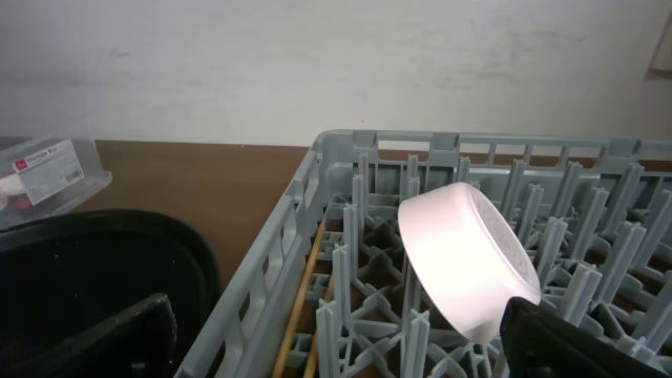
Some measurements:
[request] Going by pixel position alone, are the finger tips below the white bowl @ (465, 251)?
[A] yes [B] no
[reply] A
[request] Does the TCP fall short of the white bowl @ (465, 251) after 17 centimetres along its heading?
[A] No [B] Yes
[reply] A
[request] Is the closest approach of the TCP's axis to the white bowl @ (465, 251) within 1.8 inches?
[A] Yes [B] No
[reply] B
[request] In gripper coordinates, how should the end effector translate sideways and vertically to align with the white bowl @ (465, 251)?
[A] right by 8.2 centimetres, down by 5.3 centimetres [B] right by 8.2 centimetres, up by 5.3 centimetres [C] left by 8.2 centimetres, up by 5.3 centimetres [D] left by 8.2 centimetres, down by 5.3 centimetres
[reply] A
